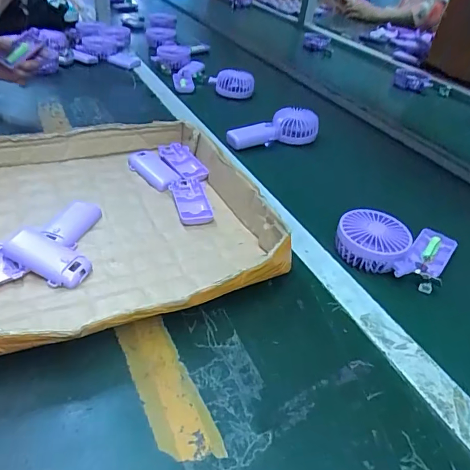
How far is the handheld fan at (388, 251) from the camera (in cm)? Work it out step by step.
Edges: (337, 226), (445, 267)
Real size ~ 15.0 cm
Size in the image = sqrt((445 - 337)**2 + (267 - 226)**2) = 116 px
Focal length ~ 420 px
Depth = focal length * real size / size in the image = 420 * 15.0 / 116 = 54.3 cm
